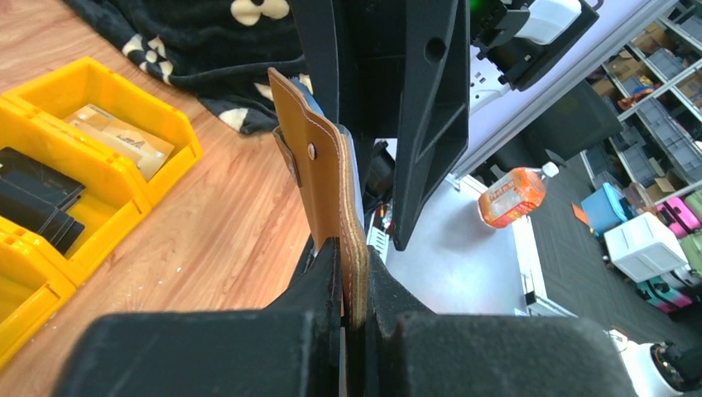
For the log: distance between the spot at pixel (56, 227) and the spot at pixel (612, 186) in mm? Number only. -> 4677
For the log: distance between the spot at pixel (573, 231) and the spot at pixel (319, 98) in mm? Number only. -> 3825
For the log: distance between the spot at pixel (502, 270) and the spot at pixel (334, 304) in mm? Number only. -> 837
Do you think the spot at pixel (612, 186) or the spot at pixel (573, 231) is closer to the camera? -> spot at pixel (573, 231)
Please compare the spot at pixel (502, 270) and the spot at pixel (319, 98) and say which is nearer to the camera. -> spot at pixel (319, 98)
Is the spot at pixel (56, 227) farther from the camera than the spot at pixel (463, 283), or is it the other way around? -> spot at pixel (463, 283)
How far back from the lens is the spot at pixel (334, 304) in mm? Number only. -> 83
